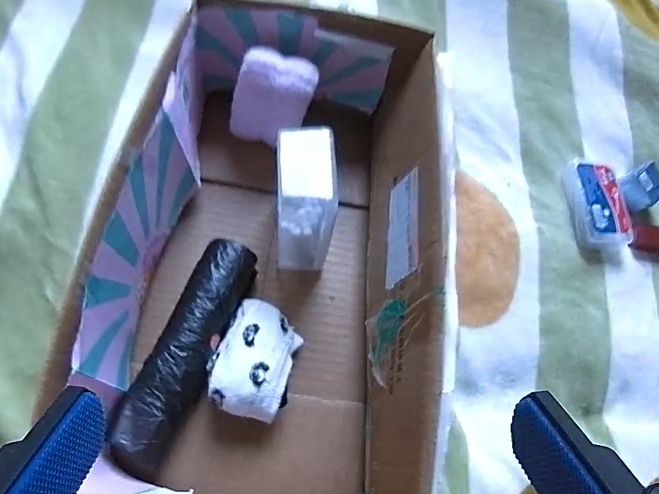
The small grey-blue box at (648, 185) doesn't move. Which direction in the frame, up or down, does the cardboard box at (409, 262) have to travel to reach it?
up
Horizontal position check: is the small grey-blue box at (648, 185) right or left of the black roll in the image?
right
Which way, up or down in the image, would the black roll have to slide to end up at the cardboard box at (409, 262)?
up
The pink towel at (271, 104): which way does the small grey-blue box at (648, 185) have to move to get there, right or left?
left
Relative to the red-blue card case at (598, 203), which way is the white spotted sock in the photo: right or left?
left
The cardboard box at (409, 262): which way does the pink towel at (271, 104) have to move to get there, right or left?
right
